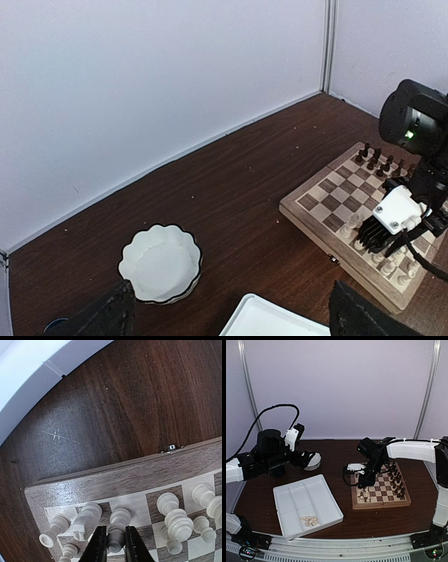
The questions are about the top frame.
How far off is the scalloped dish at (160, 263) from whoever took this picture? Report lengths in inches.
about 14.5 inches
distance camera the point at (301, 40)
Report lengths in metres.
about 0.641 metres
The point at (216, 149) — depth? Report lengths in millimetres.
about 586 millimetres
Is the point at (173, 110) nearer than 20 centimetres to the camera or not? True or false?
false
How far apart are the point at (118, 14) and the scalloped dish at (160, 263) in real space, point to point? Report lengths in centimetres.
about 46.8 centimetres
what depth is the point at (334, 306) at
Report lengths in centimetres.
about 8.5 centimetres
